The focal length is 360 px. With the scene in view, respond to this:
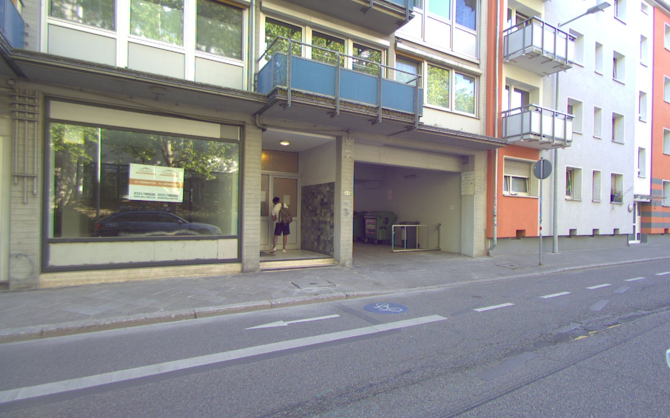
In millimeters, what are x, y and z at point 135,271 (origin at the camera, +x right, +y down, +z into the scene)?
(-4035, 1211, 7220)

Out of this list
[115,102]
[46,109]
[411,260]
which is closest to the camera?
[46,109]

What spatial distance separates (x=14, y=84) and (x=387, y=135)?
8097 mm

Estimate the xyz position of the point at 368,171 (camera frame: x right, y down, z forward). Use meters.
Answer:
(1.53, -1.65, 16.16)

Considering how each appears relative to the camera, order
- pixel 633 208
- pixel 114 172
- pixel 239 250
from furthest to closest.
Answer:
pixel 633 208 → pixel 114 172 → pixel 239 250

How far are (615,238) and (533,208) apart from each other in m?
7.37

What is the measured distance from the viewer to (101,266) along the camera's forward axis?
22.7 feet

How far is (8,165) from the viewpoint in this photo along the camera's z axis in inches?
243

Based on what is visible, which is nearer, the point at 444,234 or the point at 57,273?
the point at 57,273

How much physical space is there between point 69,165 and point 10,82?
5343 millimetres

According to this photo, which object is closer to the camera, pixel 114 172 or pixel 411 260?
pixel 411 260

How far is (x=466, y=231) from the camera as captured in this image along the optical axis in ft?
40.1

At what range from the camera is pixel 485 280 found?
8.39 meters

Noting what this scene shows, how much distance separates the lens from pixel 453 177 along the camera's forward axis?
1297 centimetres

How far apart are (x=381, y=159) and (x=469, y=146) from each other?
132 inches

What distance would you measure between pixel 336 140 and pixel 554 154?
958 centimetres

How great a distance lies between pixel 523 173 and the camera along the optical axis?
13648 mm

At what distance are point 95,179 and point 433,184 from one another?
1624cm

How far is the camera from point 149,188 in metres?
7.36

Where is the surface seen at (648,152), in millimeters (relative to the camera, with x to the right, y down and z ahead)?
(16573, -2859, 18564)

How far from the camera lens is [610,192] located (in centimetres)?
1640

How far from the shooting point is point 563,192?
15428 mm

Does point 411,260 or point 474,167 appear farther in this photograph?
point 474,167
